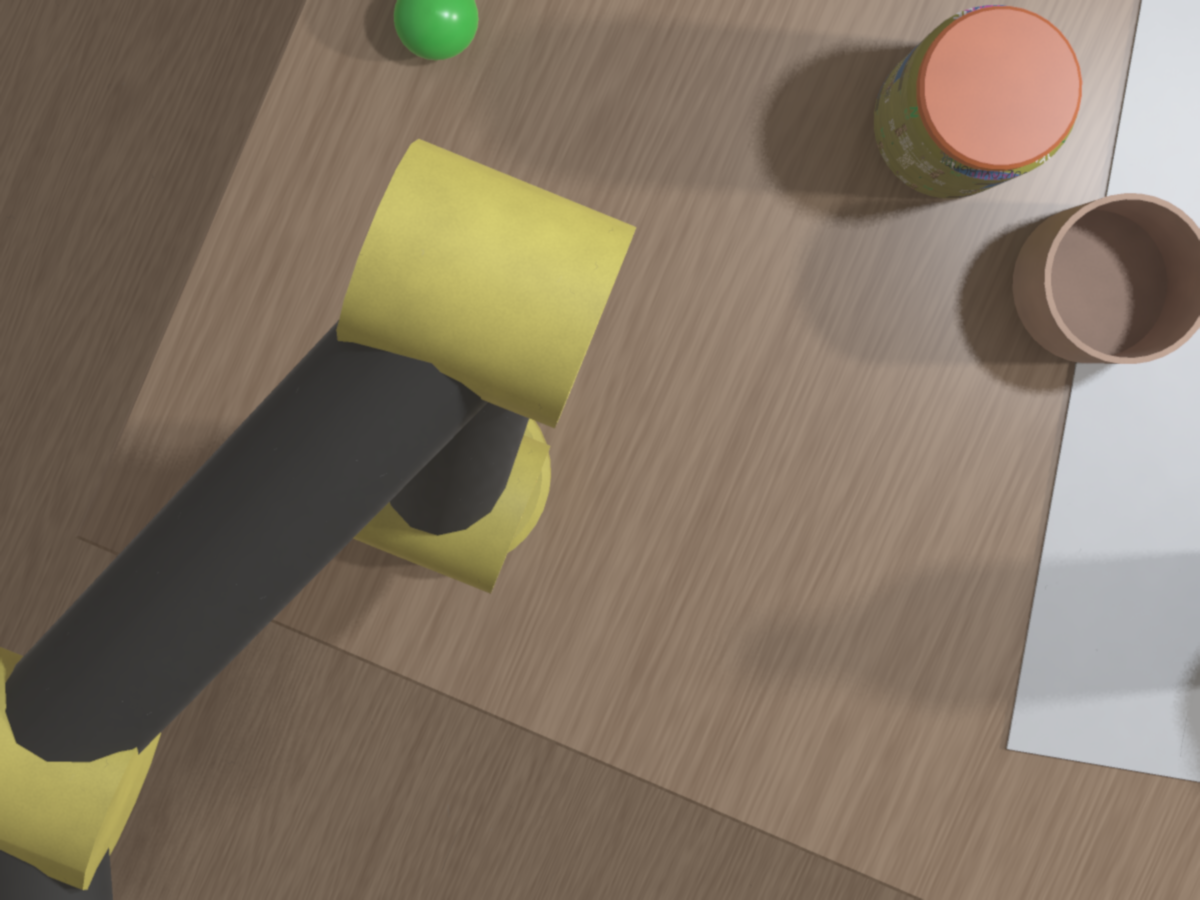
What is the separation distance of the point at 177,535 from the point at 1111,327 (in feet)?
1.855

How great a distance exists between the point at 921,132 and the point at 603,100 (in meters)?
0.198

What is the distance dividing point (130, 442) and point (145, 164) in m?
0.777

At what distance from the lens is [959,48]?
1.002m

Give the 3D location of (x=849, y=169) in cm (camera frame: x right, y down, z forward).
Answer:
(13.0, -14.6, 115.1)

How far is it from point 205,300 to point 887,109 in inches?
14.32

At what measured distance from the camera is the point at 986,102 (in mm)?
1003

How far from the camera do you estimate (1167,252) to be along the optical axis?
3.720 ft

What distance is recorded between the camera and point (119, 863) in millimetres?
1907

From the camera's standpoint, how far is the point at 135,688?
0.791 m

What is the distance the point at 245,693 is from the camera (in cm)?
190.1

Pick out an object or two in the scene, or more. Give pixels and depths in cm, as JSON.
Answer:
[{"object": "ball", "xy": [436, 26], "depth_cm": 110.6}]

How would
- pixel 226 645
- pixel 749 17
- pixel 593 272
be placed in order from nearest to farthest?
pixel 593 272, pixel 226 645, pixel 749 17

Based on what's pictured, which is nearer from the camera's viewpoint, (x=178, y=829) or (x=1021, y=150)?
(x=1021, y=150)

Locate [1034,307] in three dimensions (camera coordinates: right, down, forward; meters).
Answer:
(0.217, -0.071, 1.105)

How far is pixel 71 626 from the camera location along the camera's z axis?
799 millimetres

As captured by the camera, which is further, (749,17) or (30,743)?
(749,17)

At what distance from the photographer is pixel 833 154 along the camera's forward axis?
115.1 centimetres
